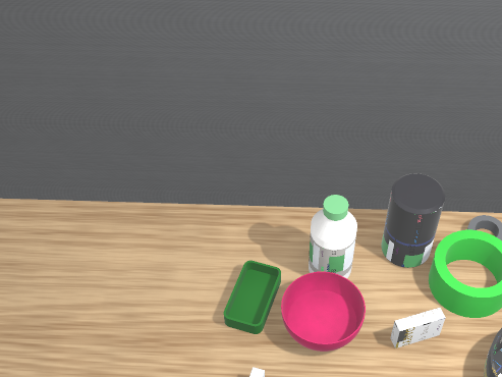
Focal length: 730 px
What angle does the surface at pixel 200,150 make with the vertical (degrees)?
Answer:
0°
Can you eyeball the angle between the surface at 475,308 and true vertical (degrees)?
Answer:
0°
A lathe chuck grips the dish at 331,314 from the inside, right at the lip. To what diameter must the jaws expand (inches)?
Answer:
4 in
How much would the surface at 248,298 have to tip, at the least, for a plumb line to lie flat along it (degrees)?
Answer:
90°
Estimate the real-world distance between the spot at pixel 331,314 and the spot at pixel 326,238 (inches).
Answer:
4 in
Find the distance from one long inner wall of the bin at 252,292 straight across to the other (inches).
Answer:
2 in
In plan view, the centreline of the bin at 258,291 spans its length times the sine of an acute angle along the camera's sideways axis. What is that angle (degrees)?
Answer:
21°
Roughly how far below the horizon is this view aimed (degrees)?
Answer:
49°
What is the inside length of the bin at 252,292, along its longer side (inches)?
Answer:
3 in
